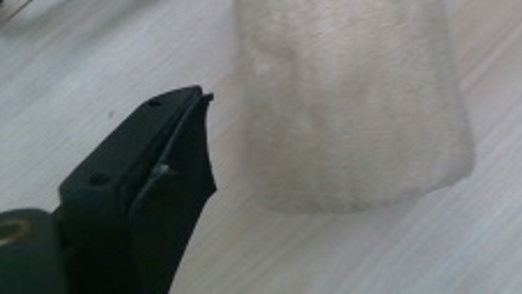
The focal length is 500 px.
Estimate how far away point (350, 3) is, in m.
0.125
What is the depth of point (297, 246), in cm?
18.4
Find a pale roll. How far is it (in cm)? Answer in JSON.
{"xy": [348, 60], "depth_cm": 12.4}
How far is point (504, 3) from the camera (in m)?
0.202
